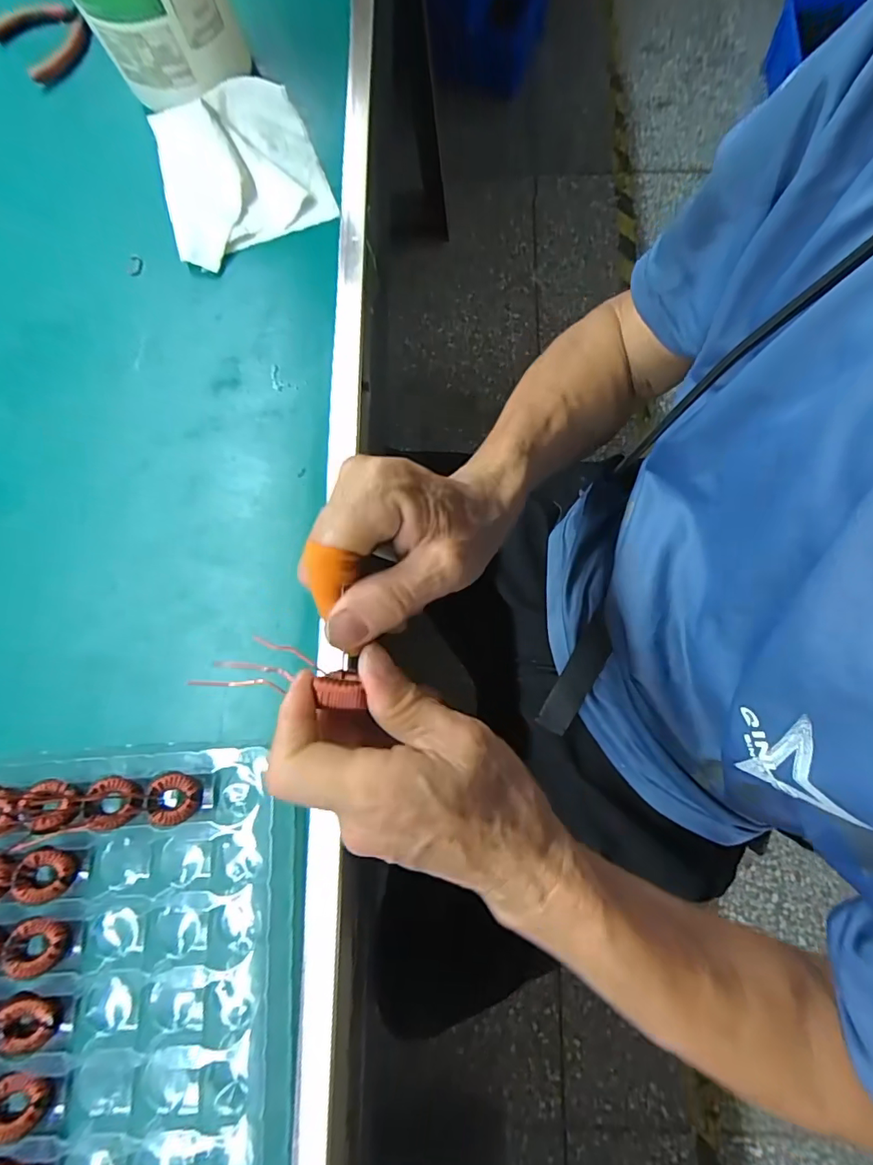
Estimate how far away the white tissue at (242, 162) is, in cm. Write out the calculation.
Endpoints: (206, 92), (273, 240)
Actual span: about 12.3 cm
Span in pixels = sqrt((273 - 206)^2 + (240 - 92)^2) = 162 px
Focal length: about 510 px
Depth = focal length * actual span / span in pixels = 510 * 12.3 / 162 = 38.7 cm
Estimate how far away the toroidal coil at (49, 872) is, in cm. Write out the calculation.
Endpoints: (13, 875), (77, 875)
Actual span: about 3.4 cm
Span in pixels = 77 - 13 = 64 px
Depth = focal length * actual span / span in pixels = 510 * 3.4 / 64 = 27.1 cm
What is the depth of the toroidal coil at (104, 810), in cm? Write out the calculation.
Endpoints: (83, 803), (142, 803)
Actual span: about 3.2 cm
Span in pixels = 142 - 83 = 59 px
Depth = focal length * actual span / span in pixels = 510 * 3.2 / 59 = 27.7 cm
